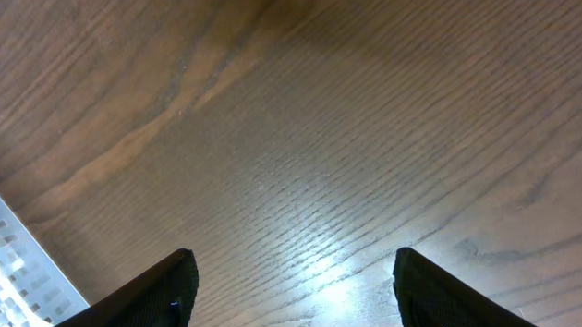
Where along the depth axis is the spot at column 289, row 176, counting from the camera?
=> 21.0 cm
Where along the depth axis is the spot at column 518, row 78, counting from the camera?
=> 18.0 cm
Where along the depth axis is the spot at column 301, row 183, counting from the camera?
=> 21.1 cm
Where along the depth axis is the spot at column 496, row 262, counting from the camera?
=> 20.8 cm
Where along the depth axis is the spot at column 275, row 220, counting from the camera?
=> 22.0 cm
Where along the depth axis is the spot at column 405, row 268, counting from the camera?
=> 8.7 cm
